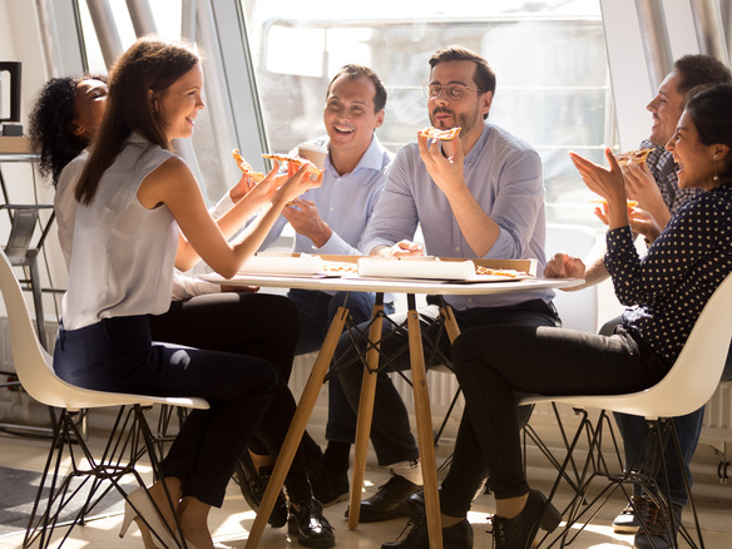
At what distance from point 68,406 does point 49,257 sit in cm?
255

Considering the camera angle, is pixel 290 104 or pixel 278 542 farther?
pixel 290 104

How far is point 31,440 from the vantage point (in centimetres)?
445

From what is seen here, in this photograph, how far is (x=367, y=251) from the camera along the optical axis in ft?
11.3

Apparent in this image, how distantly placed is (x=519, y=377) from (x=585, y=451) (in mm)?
1309

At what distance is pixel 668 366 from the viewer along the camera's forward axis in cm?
264

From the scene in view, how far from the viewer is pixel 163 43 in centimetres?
272

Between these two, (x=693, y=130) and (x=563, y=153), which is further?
(x=563, y=153)

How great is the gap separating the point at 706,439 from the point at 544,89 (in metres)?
1.48

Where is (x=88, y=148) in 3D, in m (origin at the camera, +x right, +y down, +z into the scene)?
(-0.71, -0.32, 2.86)

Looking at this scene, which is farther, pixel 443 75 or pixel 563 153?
pixel 563 153

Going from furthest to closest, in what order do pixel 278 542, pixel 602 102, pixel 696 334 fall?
pixel 602 102 → pixel 278 542 → pixel 696 334

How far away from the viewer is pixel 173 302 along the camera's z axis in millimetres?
3084

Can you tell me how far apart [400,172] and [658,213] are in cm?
85

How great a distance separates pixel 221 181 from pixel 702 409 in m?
2.30

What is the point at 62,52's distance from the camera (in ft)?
15.9

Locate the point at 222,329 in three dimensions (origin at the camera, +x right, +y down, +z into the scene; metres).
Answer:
(-0.39, 0.15, 3.03)

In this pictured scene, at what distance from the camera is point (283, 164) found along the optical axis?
3.20m

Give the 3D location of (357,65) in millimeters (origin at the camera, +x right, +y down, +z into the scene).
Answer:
(-27, -702, 3737)

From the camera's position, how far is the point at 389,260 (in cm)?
275

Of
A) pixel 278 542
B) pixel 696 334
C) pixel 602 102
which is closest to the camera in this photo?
pixel 696 334

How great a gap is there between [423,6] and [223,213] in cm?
156

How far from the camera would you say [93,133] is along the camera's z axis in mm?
3195
